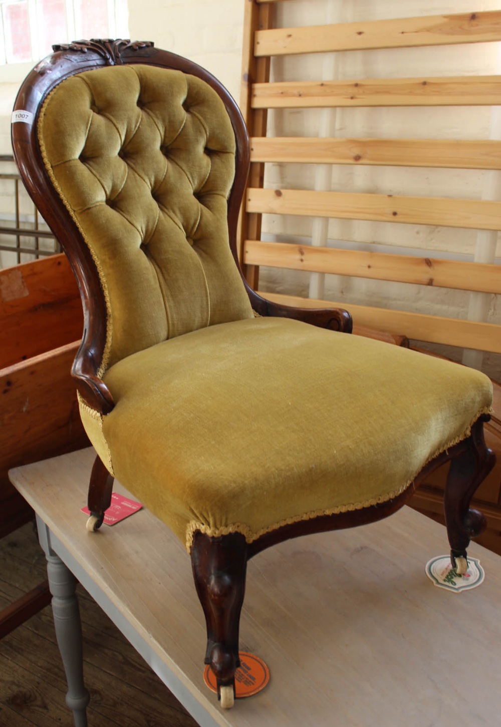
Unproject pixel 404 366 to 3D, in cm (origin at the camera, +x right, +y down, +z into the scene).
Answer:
(21, 0, 81)

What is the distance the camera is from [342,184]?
1.71m

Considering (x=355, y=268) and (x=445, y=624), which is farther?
(x=355, y=268)

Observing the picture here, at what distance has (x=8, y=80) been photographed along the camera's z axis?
284 centimetres

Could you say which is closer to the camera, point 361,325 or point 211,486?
point 211,486

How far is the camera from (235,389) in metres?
0.72

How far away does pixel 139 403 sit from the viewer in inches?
29.3

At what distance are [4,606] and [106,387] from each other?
89 cm

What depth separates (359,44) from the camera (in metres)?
1.47

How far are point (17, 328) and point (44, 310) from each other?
95 millimetres

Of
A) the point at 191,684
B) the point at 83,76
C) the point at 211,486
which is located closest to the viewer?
the point at 211,486

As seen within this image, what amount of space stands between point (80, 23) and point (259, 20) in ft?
4.48

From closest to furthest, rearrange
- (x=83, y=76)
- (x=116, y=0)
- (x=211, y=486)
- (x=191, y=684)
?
(x=211, y=486) < (x=191, y=684) < (x=83, y=76) < (x=116, y=0)

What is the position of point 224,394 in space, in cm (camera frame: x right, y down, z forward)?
(-3, 4, 71)

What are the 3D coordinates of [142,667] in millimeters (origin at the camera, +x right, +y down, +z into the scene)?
(-234, 658, 1274)

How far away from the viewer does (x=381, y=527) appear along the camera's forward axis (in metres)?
1.04

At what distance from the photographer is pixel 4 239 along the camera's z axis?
2.96m

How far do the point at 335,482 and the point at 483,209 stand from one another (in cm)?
102

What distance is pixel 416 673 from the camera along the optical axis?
74cm

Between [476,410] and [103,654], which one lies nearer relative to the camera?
[476,410]

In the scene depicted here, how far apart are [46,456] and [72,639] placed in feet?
1.31

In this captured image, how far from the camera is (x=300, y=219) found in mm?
1801

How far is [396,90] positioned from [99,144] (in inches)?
34.7
